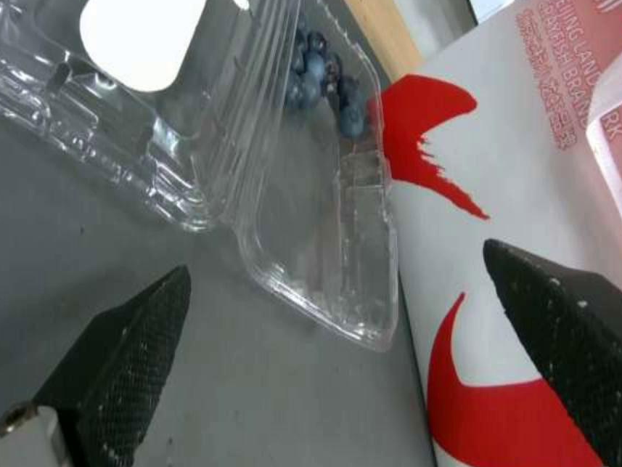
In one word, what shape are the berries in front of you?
Round
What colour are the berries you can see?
The berries are dark blue.
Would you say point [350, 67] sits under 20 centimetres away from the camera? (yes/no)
No
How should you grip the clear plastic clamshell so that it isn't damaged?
Gently, without crushing it.
